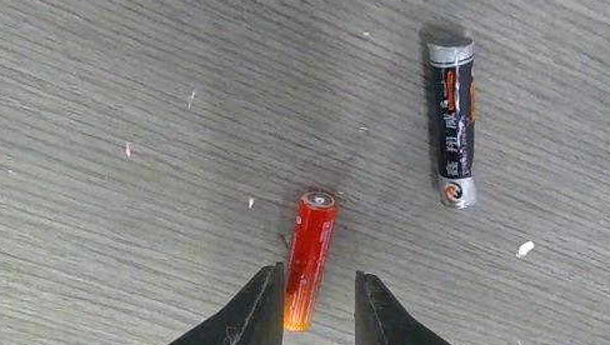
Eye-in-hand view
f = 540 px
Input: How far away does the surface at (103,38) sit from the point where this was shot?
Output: Depth: 13.2 centimeters.
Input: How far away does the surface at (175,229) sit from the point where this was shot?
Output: Depth: 15.5 centimeters.
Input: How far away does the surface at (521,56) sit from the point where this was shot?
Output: Depth: 13.2 centimeters.
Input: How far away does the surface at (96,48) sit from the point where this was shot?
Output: Depth: 13.3 centimeters.
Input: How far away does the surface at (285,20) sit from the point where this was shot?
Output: Depth: 13.0 centimeters.
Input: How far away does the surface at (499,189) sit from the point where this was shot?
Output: Depth: 14.7 centimeters.
